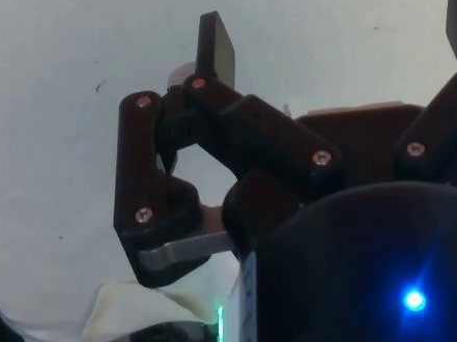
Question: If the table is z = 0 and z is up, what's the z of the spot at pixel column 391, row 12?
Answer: about 0.0 centimetres

